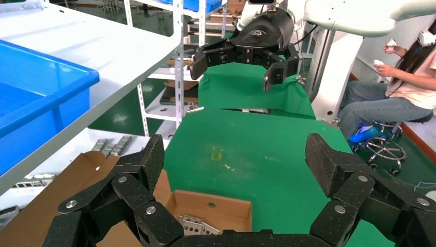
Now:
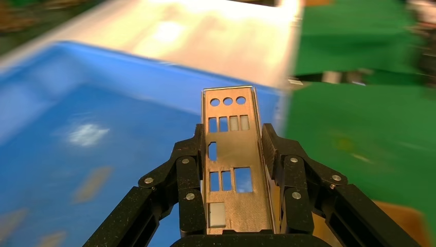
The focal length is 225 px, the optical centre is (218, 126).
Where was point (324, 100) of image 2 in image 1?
[212, 121]
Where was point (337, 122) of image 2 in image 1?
[217, 138]
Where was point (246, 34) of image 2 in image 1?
[124, 50]
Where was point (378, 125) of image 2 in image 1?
[249, 141]
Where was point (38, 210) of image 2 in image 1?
out of view
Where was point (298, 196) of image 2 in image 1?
on the gripper
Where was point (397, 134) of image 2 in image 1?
[262, 148]
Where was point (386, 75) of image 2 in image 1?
[282, 112]
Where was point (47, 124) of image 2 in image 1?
out of view
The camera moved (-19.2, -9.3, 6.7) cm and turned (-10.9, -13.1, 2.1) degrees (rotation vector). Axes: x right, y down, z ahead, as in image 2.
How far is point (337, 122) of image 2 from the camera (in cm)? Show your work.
Match in image 1: (217, 138)
Lens distortion: small
Without the rotation = (217, 138) rotated by (10.9, 13.1, -2.1) degrees = (269, 94)
Shift in x = 269 − 337 = -68 px
Pixels from centre = 269 − 218 = 51 px
Depth = (focal length × move right − pixels from centre × move ahead) ÷ shift = (225 × (-19.2) − 51 × 6.7) ÷ (-68) = (-4320 − 341.7) ÷ (-68) = -4661.7 ÷ (-68) = 68.6 cm
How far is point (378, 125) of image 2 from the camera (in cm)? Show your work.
Match in image 1: (249, 141)
Lens distortion: small
Without the rotation = (249, 141) rotated by (10.9, 13.1, -2.1) degrees = (304, 95)
Shift in x = 304 − 378 = -74 px
Pixels from centre = 304 − 218 = 86 px
Depth = (focal length × move right − pixels from centre × move ahead) ÷ shift = (225 × (-19.2) − 86 × 6.7) ÷ (-74) = (-4320 − 576.2) ÷ (-74) = -4896.2 ÷ (-74) = 66.2 cm
